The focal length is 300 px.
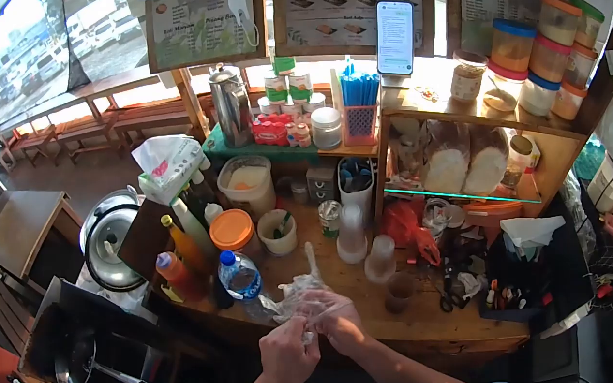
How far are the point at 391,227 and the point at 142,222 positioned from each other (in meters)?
0.72

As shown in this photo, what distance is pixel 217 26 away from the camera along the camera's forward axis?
0.63 metres

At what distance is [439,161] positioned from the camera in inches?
24.39

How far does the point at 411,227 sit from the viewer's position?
2.560 feet

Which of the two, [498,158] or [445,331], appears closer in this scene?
[498,158]

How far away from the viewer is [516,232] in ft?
2.03

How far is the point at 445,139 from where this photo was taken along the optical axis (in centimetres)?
59.6

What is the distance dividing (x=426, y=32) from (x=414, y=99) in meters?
0.16

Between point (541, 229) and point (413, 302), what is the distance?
41.3 centimetres

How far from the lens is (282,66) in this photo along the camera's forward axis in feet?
2.67

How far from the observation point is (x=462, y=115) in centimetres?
51.8

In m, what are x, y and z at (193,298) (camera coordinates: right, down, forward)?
(-0.364, 0.339, 0.865)

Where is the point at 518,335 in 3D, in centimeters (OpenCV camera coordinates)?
(59.4, 40.9, 61.1)

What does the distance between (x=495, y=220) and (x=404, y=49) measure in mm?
528

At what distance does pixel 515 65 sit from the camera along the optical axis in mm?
438

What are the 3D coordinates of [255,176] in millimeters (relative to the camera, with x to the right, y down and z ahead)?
(-175, -52, 1016)

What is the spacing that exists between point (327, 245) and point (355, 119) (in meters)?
0.40

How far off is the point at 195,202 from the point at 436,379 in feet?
2.53

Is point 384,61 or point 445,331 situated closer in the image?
point 384,61

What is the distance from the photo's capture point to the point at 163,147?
722 mm
